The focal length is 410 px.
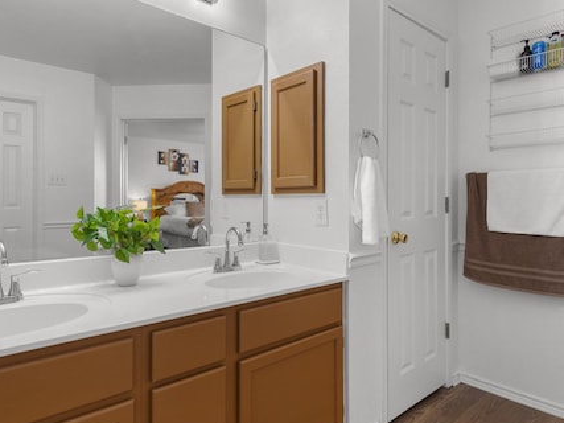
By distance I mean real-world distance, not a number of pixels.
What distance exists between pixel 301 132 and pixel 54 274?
129 cm

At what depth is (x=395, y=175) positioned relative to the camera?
2179 mm

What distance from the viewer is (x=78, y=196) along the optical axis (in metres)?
1.65

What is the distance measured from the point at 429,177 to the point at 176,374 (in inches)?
71.4

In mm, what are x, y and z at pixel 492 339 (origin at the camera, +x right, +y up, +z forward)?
(1274, -771, 2553)

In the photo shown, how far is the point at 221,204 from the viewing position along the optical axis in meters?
2.18

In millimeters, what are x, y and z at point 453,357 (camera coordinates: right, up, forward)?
(1089, -925, 2668)

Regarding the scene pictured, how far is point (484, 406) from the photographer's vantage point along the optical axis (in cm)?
239

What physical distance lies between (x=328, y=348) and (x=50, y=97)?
1.56 meters

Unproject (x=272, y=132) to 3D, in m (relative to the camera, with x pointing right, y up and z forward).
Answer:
(-0.05, 0.45, 2.28)

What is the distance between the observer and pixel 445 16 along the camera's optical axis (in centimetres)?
251

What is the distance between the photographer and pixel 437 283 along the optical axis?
8.30 feet

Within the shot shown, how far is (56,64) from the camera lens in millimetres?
1567

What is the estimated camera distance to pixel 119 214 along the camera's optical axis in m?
1.62

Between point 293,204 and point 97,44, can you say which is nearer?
point 97,44

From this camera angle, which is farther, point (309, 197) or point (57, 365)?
point (309, 197)

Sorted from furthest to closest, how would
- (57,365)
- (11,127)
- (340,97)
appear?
(340,97)
(11,127)
(57,365)

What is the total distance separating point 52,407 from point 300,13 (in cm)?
200

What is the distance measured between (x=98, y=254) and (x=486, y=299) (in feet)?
7.34

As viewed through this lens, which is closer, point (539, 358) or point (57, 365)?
point (57, 365)

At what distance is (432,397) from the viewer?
8.21 ft

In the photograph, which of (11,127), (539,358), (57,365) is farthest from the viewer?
(539,358)

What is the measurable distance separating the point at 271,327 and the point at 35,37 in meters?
1.44
